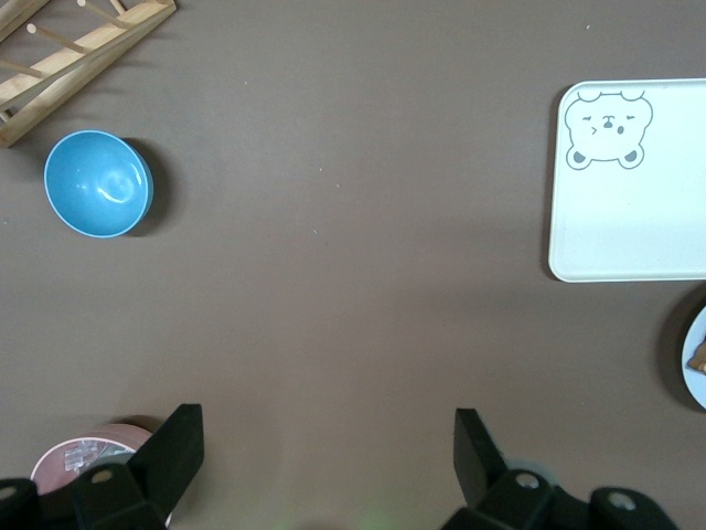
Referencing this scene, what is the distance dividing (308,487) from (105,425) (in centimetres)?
33.1

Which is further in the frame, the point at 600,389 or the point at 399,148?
the point at 600,389

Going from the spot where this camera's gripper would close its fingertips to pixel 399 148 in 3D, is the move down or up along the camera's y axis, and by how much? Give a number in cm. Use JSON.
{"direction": "up", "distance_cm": 22.6}

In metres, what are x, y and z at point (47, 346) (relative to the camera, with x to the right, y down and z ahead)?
(-0.467, 0.115, 0.642)

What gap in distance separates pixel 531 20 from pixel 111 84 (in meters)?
0.556

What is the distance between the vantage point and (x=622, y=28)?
1.783 feet

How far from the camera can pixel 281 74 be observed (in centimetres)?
56.2

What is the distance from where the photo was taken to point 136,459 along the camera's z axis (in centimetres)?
11.7

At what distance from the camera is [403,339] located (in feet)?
2.071

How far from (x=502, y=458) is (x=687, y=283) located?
655 millimetres

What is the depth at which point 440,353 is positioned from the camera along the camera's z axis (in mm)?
635

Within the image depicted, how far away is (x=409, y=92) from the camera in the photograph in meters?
0.564

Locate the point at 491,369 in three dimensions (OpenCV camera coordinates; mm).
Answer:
(202, 148, 638)

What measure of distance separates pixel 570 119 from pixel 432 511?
625 millimetres

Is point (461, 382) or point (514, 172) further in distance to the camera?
point (461, 382)

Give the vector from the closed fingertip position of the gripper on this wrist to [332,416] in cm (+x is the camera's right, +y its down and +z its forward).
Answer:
(-2.7, 16.4, 49.3)

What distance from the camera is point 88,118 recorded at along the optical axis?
0.576m

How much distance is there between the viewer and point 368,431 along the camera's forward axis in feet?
2.168

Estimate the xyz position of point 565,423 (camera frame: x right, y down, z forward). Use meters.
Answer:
(0.321, 0.236, 0.653)

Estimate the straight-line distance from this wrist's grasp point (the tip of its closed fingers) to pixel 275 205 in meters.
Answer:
0.469

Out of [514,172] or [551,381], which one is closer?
[514,172]

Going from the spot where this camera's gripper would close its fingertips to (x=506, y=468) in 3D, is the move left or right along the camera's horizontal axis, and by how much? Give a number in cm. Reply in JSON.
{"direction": "right", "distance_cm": 5.2}

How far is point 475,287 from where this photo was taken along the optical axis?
0.614 m

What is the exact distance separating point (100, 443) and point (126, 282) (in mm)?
239

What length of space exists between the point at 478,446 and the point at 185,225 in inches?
22.26
